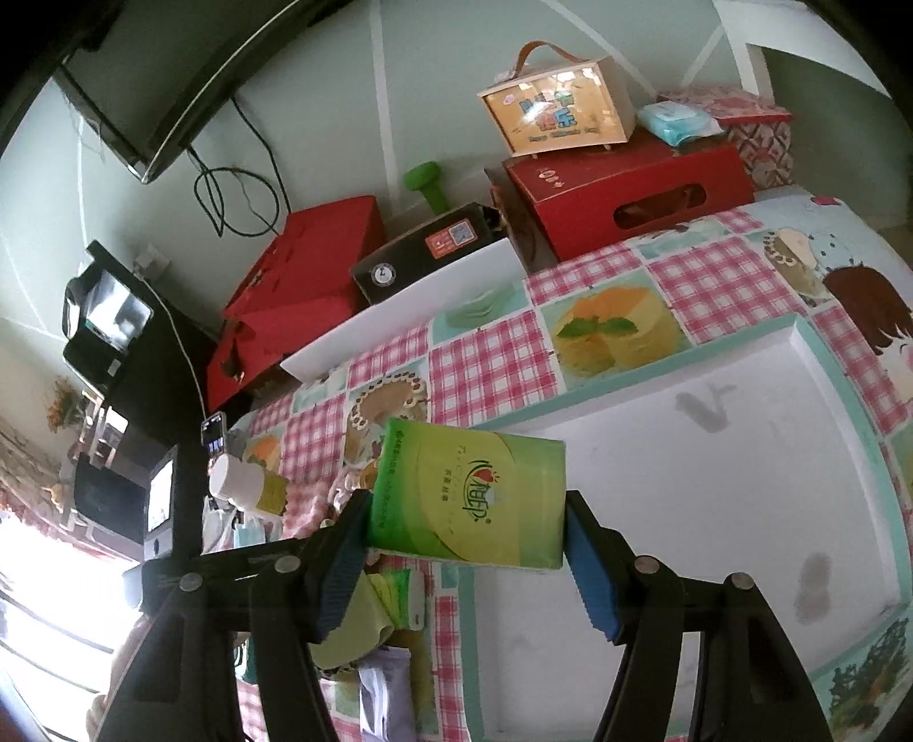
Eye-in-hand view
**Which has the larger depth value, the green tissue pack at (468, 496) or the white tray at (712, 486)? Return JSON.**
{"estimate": "white tray"}

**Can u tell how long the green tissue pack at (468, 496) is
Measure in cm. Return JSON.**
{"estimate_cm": 6.1}

